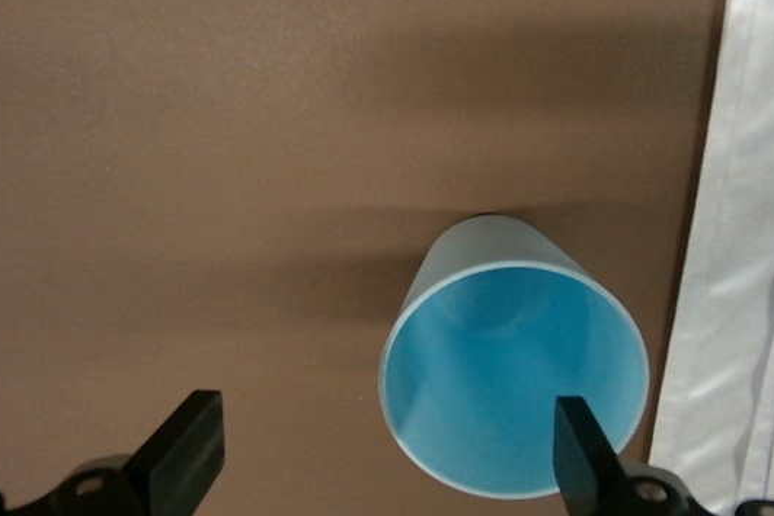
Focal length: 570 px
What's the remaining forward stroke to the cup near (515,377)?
2.0 inches
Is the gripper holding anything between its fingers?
No, the gripper's fingers are open with nothing held between them, though one finger overlaps the cup in the view.
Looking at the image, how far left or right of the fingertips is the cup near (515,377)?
1.8 inches right
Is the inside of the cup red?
No, the inside of the cup is blue.
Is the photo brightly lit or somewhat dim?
The photo is somewhat dim, with soft shadows on the brown surface.
